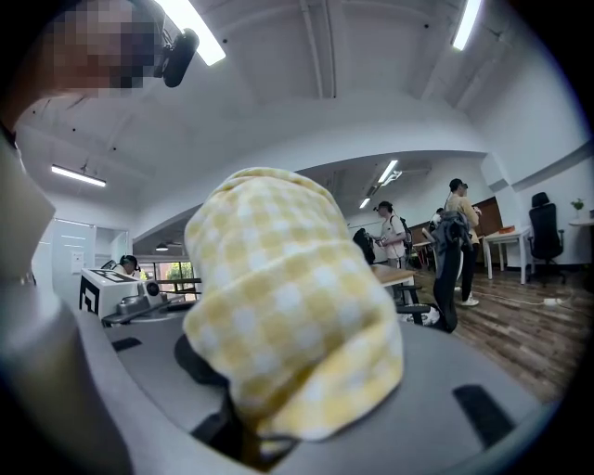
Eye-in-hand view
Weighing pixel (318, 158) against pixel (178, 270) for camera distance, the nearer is pixel (318, 158).
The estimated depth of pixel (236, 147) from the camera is 1.73 m.
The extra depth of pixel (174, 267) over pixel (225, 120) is 3.79 m.
